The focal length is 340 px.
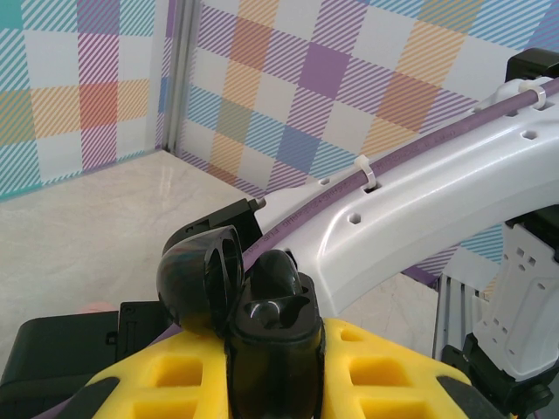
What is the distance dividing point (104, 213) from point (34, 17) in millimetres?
318

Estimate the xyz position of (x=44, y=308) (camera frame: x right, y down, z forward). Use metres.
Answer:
(-0.287, 0.122, 0.422)

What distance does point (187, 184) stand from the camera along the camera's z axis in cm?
75.8

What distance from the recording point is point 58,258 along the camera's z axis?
1.613 feet

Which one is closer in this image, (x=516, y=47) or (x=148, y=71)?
(x=516, y=47)

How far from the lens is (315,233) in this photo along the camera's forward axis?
156 mm

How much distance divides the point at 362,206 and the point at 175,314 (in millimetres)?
109

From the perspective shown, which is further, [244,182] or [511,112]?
[244,182]

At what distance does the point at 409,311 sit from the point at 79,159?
2.306 feet

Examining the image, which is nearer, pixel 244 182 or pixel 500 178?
pixel 500 178

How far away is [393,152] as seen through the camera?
177mm

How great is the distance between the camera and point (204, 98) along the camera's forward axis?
842 mm

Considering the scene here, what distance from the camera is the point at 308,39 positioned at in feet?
2.240

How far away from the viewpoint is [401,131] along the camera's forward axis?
0.669 m

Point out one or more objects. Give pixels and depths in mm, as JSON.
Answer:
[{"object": "rounded black plastic charging case", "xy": [271, 340], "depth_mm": 69}]

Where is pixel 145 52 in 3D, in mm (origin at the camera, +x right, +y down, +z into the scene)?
(-277, -338, 729)

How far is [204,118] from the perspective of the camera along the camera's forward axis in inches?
33.91

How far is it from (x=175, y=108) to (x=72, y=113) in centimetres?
26.8
